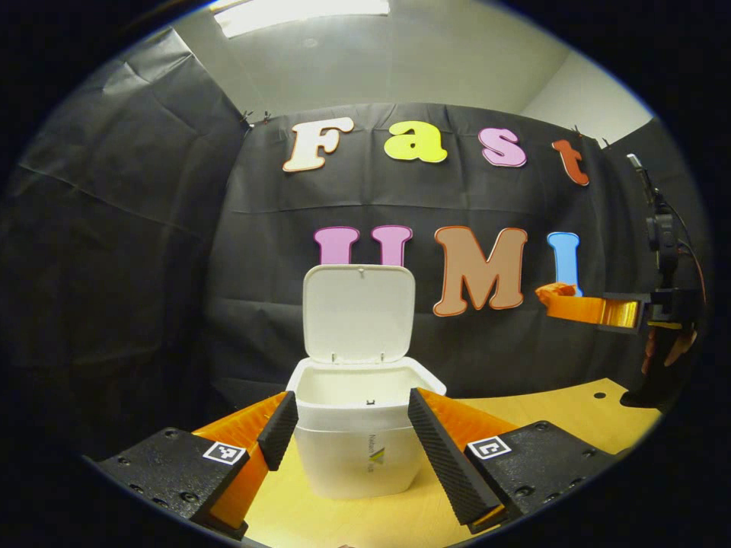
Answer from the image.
What's the spatial distance between point <210, 226> and point <396, 246>?
A. 21.5 cm B. 65.9 cm C. 45.3 cm D. 31.2 cm
B

How far away does point <260, 322> sit from the point where this was shot?
A. 74.9 cm B. 125.1 cm
A

Estimate the camera's range to point <158, 272>.
A. 24.0 cm B. 47.8 cm
B

